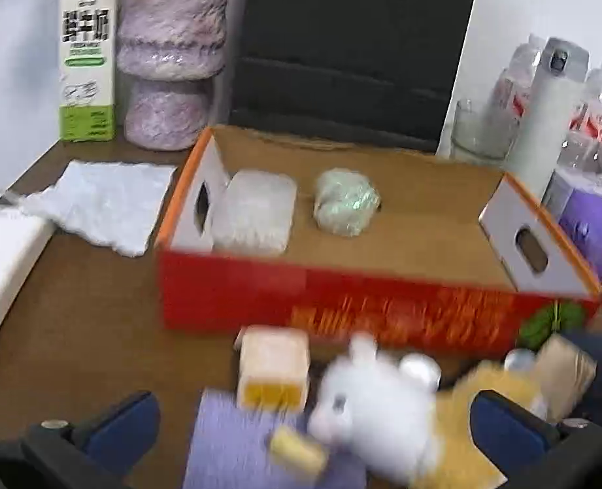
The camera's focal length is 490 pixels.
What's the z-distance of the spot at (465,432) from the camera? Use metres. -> Around 0.220 m.
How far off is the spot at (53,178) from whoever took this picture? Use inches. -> 19.5 in.
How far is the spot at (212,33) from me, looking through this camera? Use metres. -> I'd say 0.522 m.
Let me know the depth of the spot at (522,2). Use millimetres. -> The camera is 572 mm from the spot at (522,2).
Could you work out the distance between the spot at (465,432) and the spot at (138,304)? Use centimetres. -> Looks like 24.4 cm.
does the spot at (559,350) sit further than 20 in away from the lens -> no
